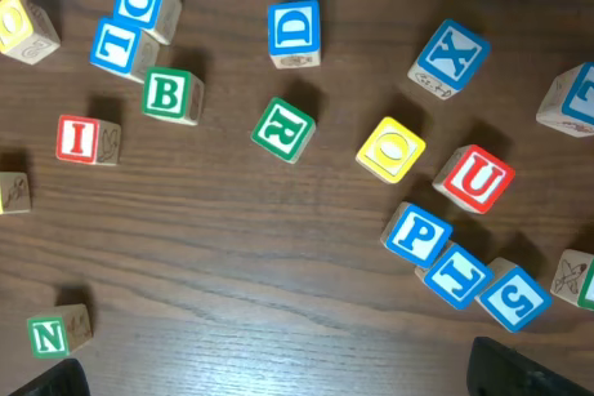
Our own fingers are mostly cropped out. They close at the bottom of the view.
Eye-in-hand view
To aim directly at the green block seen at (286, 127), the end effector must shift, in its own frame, up.
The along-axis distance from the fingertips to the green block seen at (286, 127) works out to 19 centimetres.
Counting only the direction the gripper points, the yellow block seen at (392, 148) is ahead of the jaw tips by 17 centimetres.
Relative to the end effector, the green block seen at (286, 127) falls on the right.
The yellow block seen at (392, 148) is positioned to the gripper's right.
